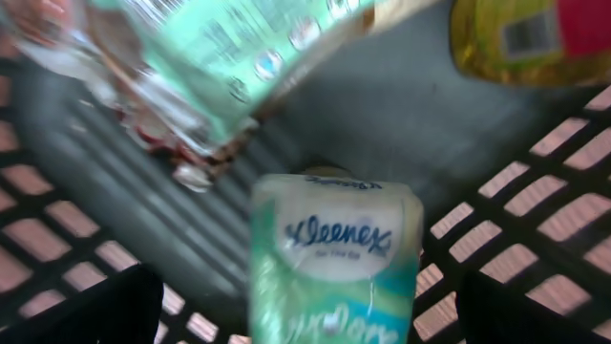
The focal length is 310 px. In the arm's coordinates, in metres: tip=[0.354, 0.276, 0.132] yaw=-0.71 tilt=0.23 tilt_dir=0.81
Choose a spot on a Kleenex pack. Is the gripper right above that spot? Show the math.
Kleenex pack: at (333, 258)
Where the gripper would land: (303, 282)
Gap right in the picture ≈ 0.009 m
Gap up in the picture ≈ 0.010 m
Picture right, in the arm's axes = (cos(yaw), sin(yaw)) = (cos(-0.71), sin(-0.71)) = (0.758, -0.652)
Picture up, in the arm's axes = (-sin(yaw), cos(yaw)) = (0.652, 0.758)
Move = gap right × picture right + gap up × picture up = 0.009 × (0.758, -0.652) + 0.010 × (0.652, 0.758) = (0.013, 0.002) m
Target = tip + move = (0.354, 0.276) + (0.013, 0.002) = (0.367, 0.278) m
Length of the move = √(0.013² + 0.002²) = 0.013 m
Lined up (within 0.02 m)? 0.013 < 0.02, so yes
